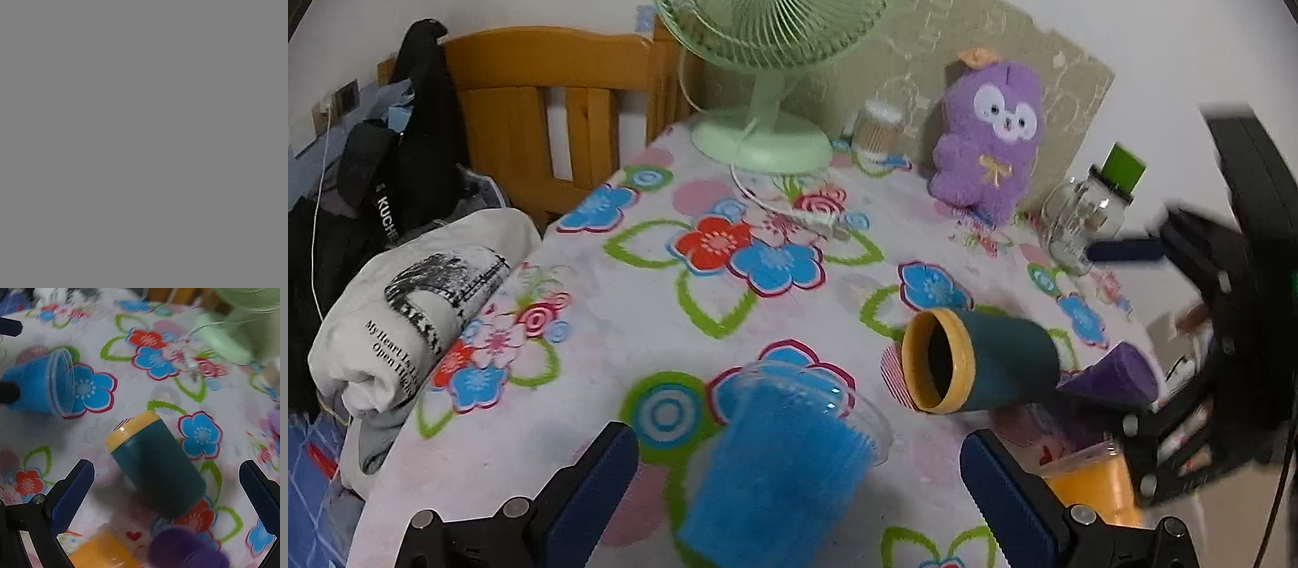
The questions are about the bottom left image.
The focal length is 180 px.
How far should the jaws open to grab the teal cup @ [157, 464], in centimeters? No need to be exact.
Just about 6 cm.
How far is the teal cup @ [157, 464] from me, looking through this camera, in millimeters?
The camera is 156 mm from the teal cup @ [157, 464].
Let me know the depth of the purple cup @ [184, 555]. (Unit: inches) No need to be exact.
It's 4 in away.
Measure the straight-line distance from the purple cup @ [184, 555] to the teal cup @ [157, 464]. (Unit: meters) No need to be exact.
Best guess: 0.09 m.
